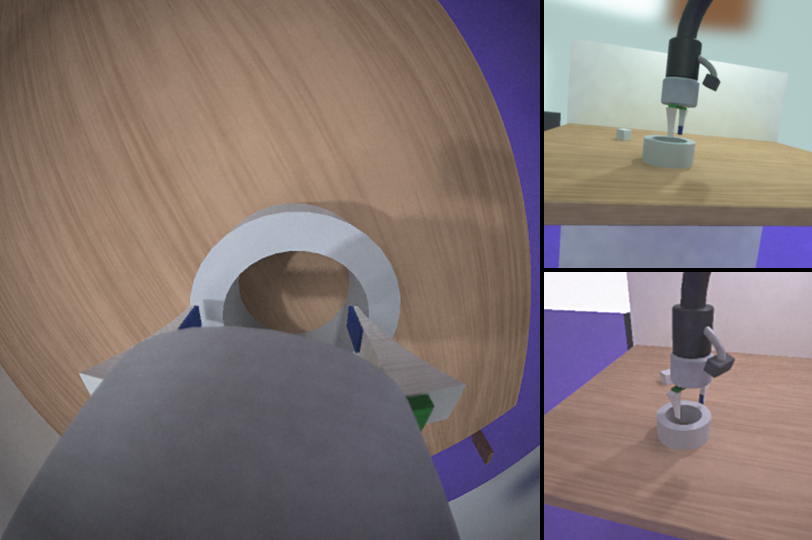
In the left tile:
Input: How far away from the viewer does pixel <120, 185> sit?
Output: 157 mm.
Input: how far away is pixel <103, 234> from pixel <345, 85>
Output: 199 mm.
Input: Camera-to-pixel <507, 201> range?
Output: 139 mm.
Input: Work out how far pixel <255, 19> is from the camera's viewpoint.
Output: 114 mm.
